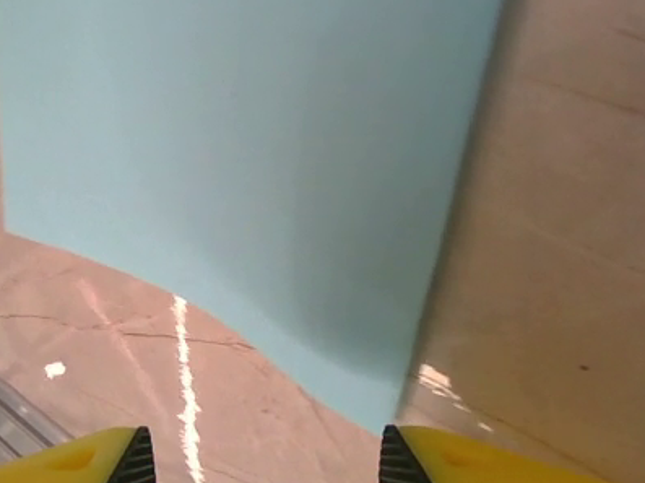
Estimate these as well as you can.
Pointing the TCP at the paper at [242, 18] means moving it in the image up.
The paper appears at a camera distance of 3.6 inches.
